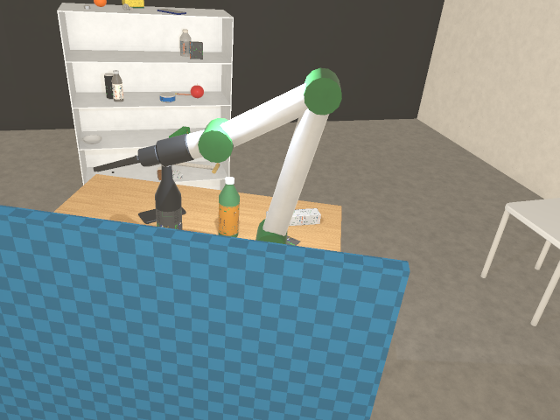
viewer distance to the bottle @ 168,201 (meters):
1.33
viewer distance to the spot at pixel 228,203 (meters):
1.45
viewer distance to the spot at pixel 211,85 (meters):
2.82
viewer distance to the spot at pixel 491,387 (meters):
1.92
viewer distance to the spot at pixel 171,212 (meters):
1.35
viewer distance to the spot at pixel 279,226 (meters):
1.19
